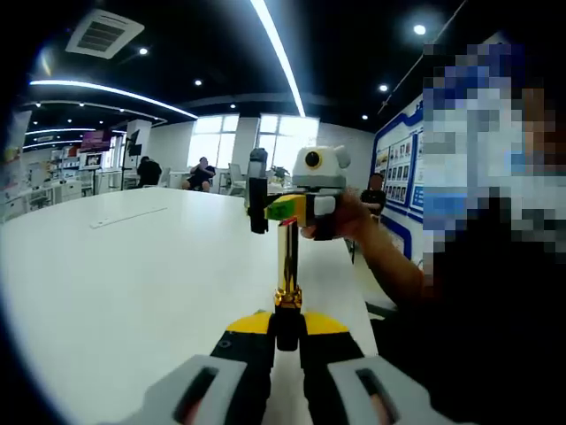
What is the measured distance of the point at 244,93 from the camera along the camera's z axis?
349.1 cm

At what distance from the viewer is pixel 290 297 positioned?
0.328ft

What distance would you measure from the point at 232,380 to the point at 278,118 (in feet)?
17.245

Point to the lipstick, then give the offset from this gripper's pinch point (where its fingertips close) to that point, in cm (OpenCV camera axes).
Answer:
(287, 266), offset (0.3, -2.7, -2.6)

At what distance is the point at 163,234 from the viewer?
344mm

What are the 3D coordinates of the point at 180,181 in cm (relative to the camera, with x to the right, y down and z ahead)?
(-243.2, -98.5, 373.5)

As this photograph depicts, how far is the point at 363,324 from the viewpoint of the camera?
0.181m

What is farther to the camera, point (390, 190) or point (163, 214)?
point (390, 190)

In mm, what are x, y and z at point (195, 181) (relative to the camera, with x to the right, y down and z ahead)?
(-2065, -946, 3792)

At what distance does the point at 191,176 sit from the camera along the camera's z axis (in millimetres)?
3793

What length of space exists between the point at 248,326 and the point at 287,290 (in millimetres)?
30

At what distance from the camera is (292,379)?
111mm

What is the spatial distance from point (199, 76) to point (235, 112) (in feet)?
6.557

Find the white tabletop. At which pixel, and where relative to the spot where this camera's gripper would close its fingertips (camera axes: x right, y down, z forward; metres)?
(133,274), offset (-0.212, 0.021, 0.064)

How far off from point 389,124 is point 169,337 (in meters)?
3.949

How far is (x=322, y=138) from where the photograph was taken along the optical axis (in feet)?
14.138

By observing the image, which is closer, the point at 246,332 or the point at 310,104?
the point at 246,332

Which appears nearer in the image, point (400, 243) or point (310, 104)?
point (400, 243)

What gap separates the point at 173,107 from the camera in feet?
11.481
